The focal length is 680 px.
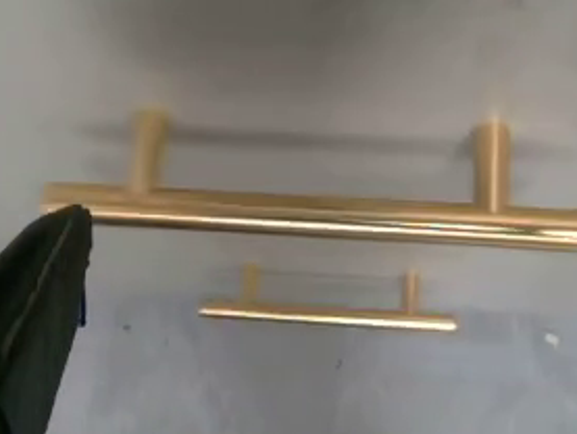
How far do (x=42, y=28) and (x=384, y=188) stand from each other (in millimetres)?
133

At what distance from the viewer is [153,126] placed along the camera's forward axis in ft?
0.71

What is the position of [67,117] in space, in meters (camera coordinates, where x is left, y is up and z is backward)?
(0.071, 0.032, -0.222)

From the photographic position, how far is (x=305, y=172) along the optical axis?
0.814 feet

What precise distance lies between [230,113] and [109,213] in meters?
0.05

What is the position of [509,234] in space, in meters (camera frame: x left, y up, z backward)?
(-0.066, -0.005, -0.201)

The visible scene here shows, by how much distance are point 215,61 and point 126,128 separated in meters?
0.06

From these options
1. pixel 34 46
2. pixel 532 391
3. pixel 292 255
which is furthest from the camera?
pixel 532 391

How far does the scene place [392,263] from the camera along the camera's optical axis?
37.8 centimetres

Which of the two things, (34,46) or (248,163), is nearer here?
(34,46)

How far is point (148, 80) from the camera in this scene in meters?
0.19

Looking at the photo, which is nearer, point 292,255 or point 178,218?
point 178,218

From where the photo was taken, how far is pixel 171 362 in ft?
1.98

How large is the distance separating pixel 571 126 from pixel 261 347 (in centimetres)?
43.8

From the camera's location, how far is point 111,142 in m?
0.24

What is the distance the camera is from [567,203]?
26.1 centimetres

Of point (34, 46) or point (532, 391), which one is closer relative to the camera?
point (34, 46)

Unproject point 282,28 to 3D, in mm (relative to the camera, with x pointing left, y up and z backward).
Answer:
(1, 44, -162)

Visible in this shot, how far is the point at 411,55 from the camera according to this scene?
16.9 cm

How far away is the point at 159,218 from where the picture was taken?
0.21 metres

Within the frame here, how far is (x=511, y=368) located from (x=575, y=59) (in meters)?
0.46

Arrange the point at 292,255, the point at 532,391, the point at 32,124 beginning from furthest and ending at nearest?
the point at 532,391
the point at 292,255
the point at 32,124

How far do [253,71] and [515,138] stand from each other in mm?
85
